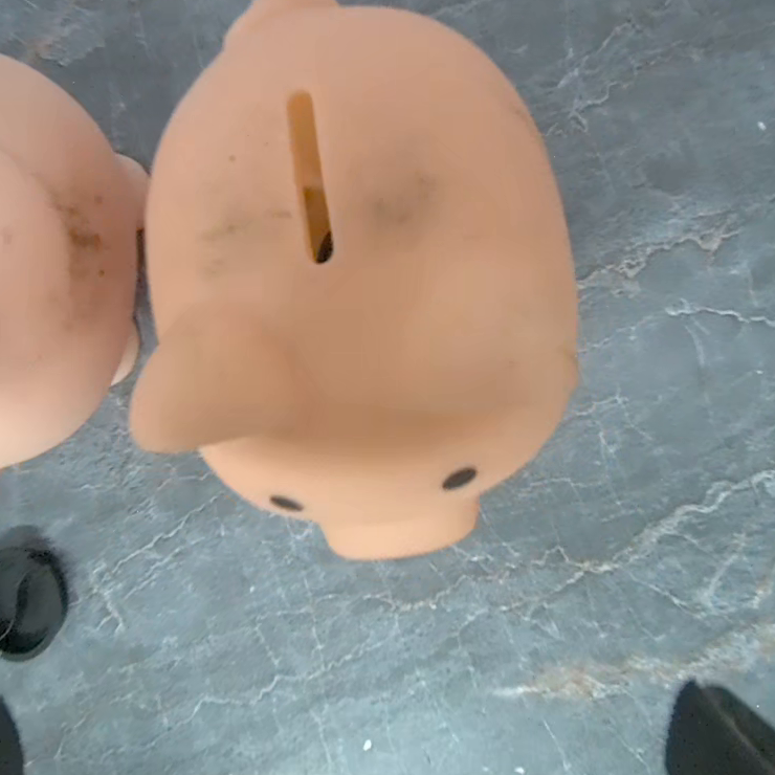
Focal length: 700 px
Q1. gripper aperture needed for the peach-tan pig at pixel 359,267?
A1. around 9.5 centimeters

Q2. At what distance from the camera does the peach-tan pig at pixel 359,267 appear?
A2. around 12.8 centimeters

